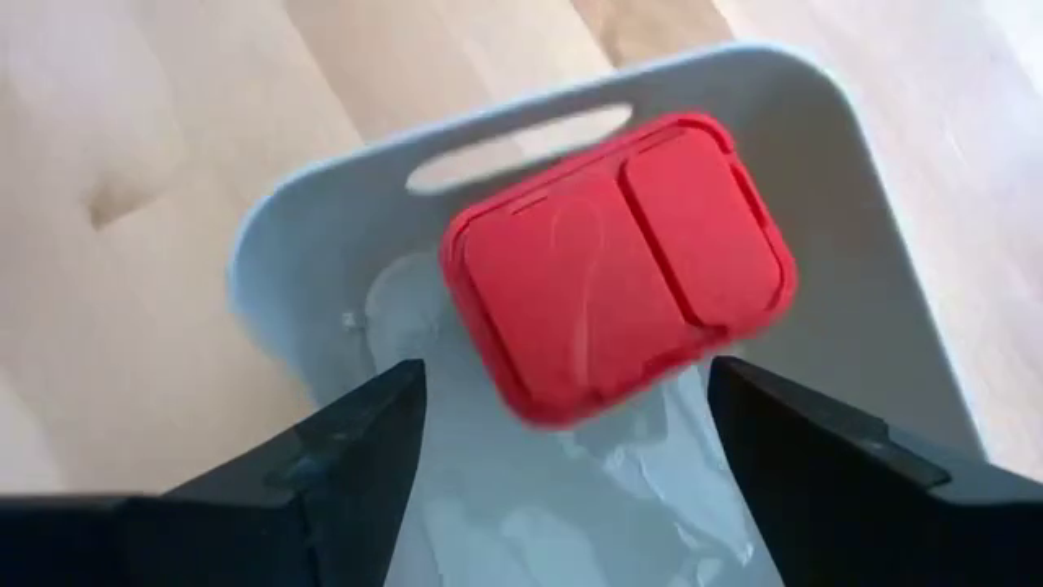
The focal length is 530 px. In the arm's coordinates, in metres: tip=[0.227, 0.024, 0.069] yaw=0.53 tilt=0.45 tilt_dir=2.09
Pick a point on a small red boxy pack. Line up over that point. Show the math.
Small red boxy pack: at (616, 266)
Going straight down, the gripper lands at: (570, 380)
Error right in the picture ≈ 0.009 m
Error up in the picture ≈ 0.023 m
Picture right, in the arm's axes = (cos(yaw), sin(yaw)) = (cos(0.53), sin(0.53)) = (0.863, 0.506)
Picture up, in the arm's axes = (-sin(yaw), cos(yaw)) = (-0.506, 0.863)
Move = error right × picture right + error up × picture up = 0.009 × (0.863, 0.506) + 0.023 × (-0.506, 0.863) = (-0.004, 0.024) m
Target = tip + move = (0.227, 0.024) + (-0.004, 0.024) = (0.223, 0.048) m
Distance to move = √((-0.004)² + 0.024²) = 0.024 m
Already lined up (within 0.02 m)? 0.024 ≥ 0.02, so no
